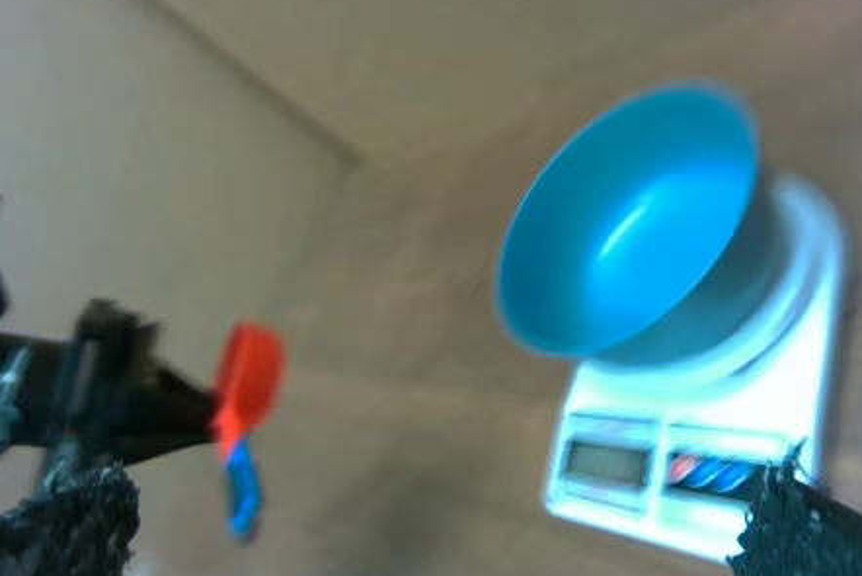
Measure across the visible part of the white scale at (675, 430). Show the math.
True span ≈ 18.6 cm
Edge pixels: (591, 524), (844, 281)
Apparent span = sqrt((844 - 591)^2 + (524 - 281)^2) = 351 px
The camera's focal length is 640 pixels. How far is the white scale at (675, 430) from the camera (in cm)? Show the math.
Distance = focal length * true span / apparent span = 640 * 18.6 / 351 = 33.9 cm
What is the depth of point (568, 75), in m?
0.681
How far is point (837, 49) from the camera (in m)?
0.416
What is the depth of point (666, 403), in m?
0.351
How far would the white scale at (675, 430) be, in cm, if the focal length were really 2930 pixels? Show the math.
Distance = focal length * true span / apparent span = 2930 * 18.6 / 351 = 155.3 cm
